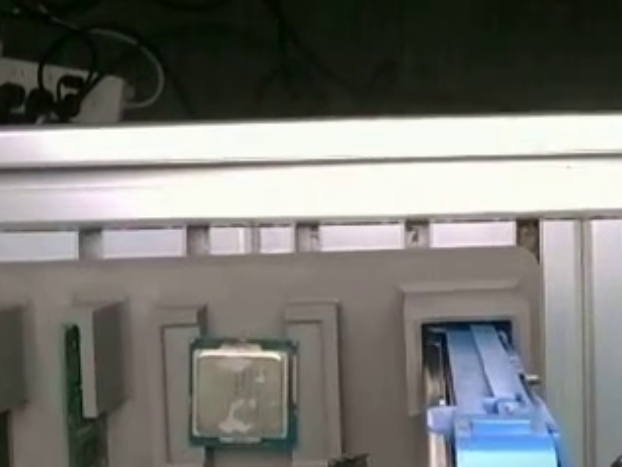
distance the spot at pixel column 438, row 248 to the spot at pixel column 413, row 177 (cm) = 2.7
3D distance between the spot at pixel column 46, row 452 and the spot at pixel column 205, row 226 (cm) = 9.8
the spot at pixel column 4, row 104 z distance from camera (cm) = 116.0
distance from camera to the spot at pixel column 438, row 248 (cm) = 27.2
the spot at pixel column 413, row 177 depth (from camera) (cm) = 27.7
